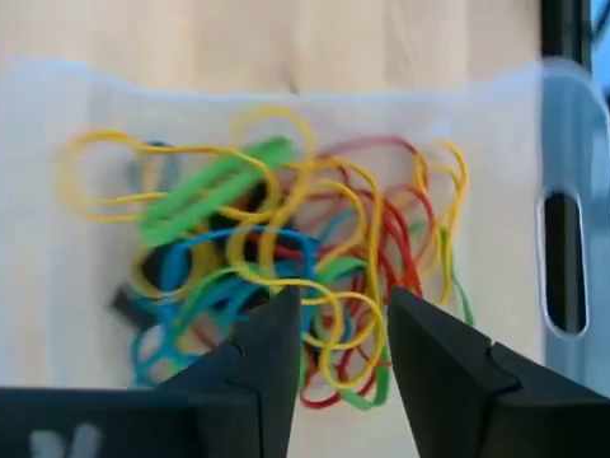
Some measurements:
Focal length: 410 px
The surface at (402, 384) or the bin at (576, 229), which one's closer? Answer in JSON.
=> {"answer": "surface at (402, 384)"}
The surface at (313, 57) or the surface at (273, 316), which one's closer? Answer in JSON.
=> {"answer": "surface at (273, 316)"}
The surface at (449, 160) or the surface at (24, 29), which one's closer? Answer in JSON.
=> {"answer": "surface at (24, 29)"}
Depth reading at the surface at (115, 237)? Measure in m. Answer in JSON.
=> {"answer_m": 0.180}
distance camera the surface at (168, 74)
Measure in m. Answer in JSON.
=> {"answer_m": 0.188}
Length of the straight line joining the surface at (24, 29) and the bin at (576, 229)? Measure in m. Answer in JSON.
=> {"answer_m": 0.295}
